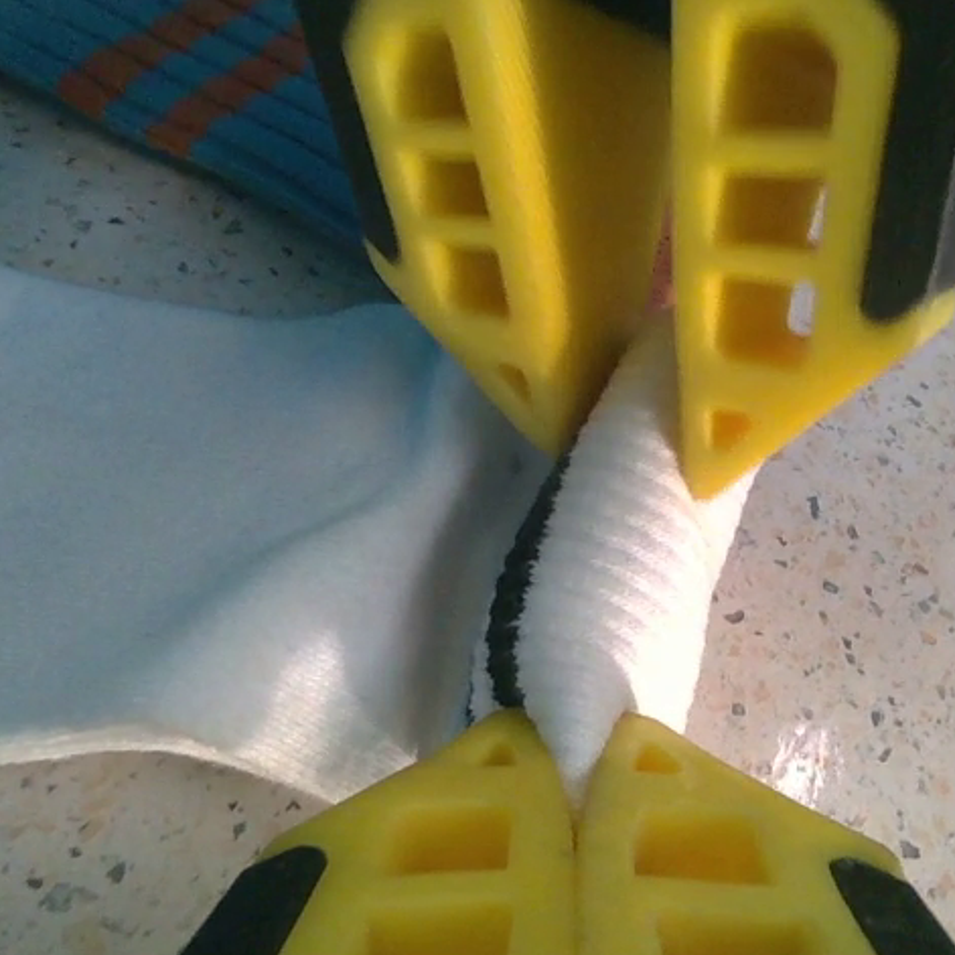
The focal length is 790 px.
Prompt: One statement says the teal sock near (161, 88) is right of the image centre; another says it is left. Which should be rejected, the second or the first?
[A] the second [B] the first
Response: B

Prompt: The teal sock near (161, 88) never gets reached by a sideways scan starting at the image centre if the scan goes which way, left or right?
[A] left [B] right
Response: B

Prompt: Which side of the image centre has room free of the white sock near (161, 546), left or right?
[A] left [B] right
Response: B

